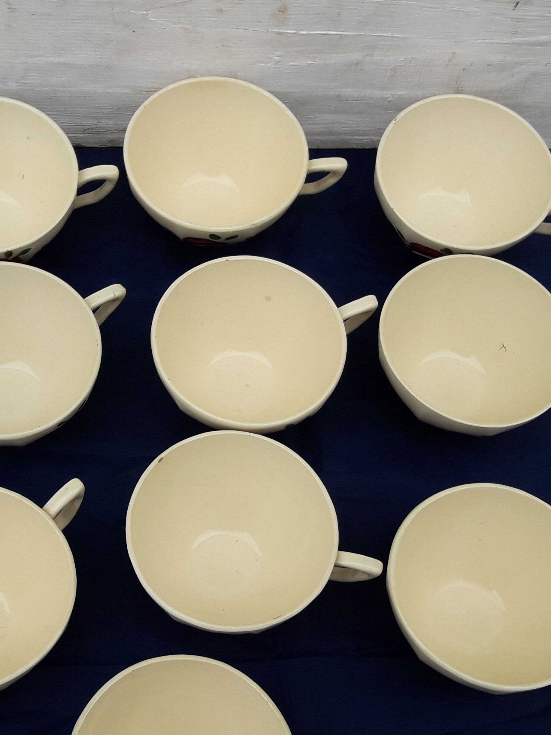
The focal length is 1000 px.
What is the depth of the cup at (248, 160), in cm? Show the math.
Edges: (150, 96), (282, 215)
Actual size ≈ 10.1 cm
Apparent size = √((282 - 150)² + (215 - 96)²) = 178 px
Distance = focal length · actual size / apparent size = 1000 · 10.1 / 178 = 56.7 cm
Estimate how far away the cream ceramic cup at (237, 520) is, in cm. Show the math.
Edges: (137, 576), (325, 487)
Actual size ≈ 10.3 cm
Apparent size = √((325 - 137)² + (576 - 487)²) = 208 px
Distance = focal length · actual size / apparent size = 1000 · 10.3 / 208 = 49.5 cm
